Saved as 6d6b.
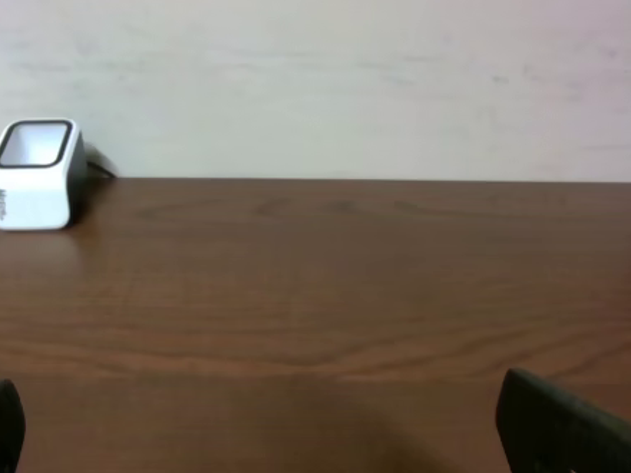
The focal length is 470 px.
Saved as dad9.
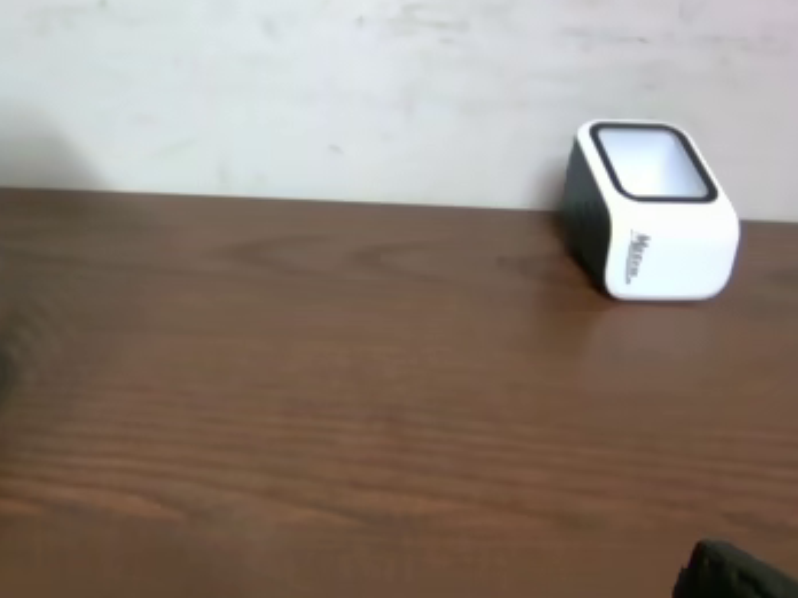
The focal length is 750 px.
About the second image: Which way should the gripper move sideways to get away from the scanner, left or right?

left

